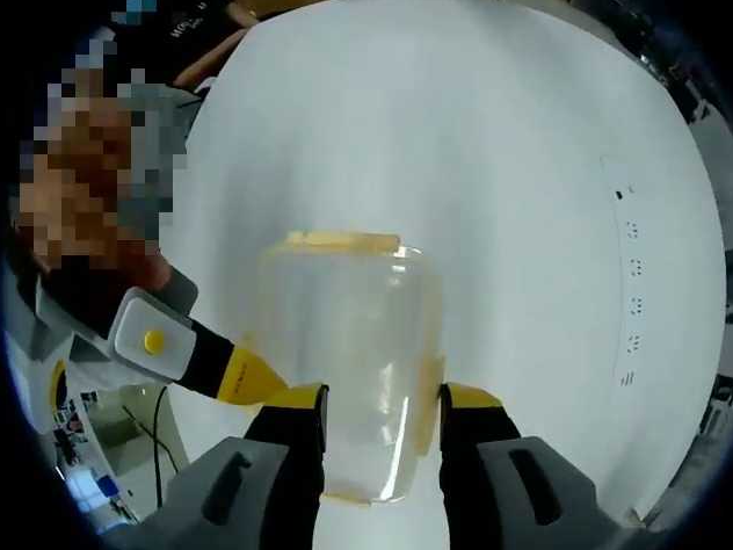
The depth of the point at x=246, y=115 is 25 cm.
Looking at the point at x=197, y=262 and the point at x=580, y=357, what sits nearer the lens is the point at x=580, y=357.
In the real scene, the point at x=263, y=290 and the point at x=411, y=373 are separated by 15 cm, point to point.
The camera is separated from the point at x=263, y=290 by 22 cm.
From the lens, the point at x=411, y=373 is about 17 cm away.
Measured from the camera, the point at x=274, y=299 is 21 cm away.
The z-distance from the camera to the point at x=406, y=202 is 20 cm.
